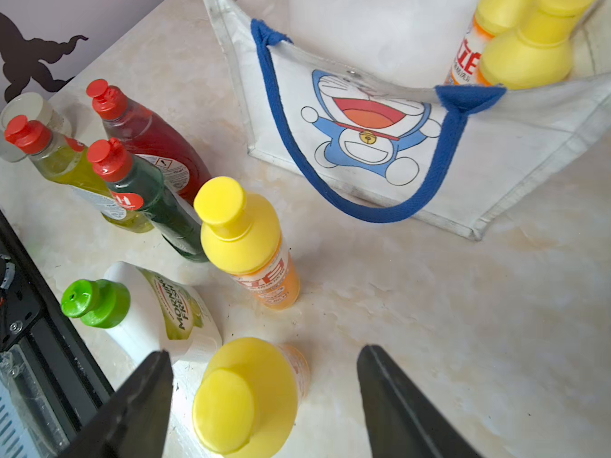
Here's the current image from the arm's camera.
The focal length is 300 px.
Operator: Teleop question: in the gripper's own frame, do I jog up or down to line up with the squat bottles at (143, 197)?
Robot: To aim directly at the squat bottles at (143, 197), the end effector must shift, in its own frame, down.
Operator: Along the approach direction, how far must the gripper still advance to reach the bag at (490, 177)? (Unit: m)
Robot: About 0.201 m.
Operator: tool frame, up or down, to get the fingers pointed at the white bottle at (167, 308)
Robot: In the gripper frame, the vertical direction toward the white bottle at (167, 308) is down.
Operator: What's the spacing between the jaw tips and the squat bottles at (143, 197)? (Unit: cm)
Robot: 21.7 cm from the fingertips.
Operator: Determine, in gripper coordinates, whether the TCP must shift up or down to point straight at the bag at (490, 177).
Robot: For pointing at the bag at (490, 177), the required vertical shift in gripper coordinates is down.
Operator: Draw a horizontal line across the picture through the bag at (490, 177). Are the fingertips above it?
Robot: No.
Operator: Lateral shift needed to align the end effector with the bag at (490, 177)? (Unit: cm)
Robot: For the bag at (490, 177): 21.0 cm to the right.
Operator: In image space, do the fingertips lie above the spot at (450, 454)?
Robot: Yes.
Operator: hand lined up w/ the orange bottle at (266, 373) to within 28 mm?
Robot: No.
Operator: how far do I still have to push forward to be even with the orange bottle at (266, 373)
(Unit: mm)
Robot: It's 37 mm.
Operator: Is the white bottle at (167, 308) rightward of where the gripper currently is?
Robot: No.
